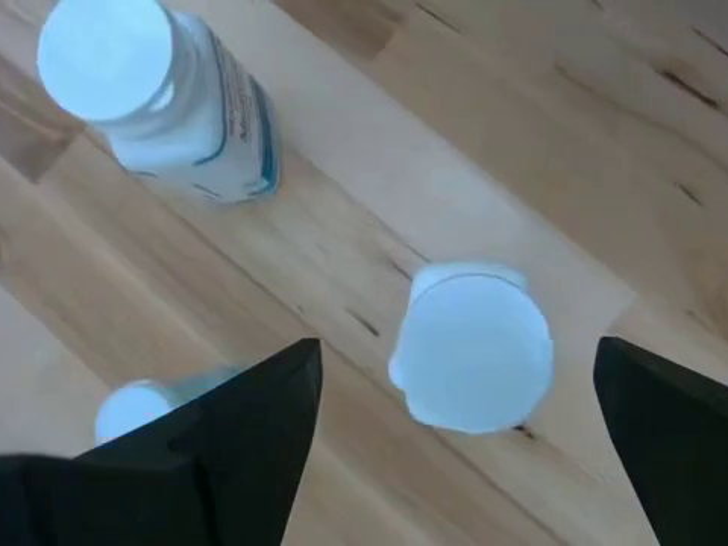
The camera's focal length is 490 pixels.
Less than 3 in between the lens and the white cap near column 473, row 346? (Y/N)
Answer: N.
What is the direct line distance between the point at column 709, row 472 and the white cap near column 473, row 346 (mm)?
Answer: 58 mm.
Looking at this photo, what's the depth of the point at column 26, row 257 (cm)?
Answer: 24.0 cm.
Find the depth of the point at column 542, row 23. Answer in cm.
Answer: 20.3 cm.
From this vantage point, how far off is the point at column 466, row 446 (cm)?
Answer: 19.8 cm.
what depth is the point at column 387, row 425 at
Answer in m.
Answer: 0.205 m.
